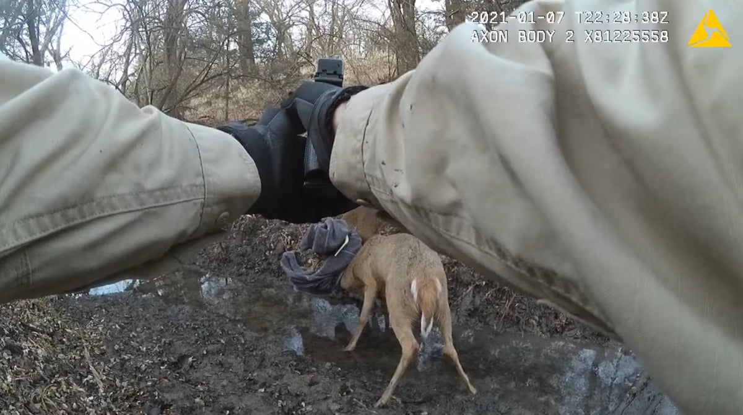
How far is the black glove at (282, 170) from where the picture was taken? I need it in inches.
~30.7 inches.

